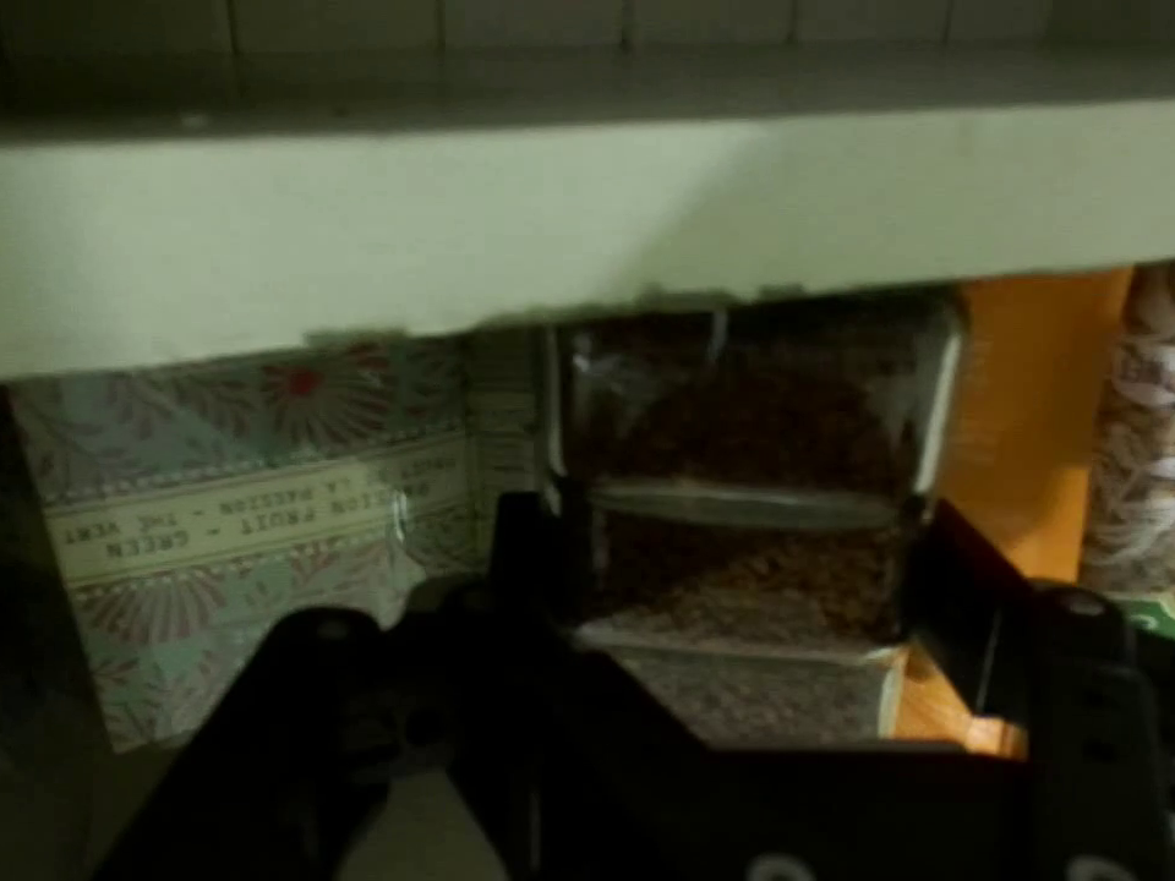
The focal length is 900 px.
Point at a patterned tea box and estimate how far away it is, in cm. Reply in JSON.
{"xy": [250, 527], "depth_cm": 15.7}
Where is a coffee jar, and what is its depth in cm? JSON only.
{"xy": [739, 430], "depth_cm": 12.0}
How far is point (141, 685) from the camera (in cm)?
16.3
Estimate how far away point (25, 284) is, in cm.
8.1
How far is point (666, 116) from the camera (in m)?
0.092
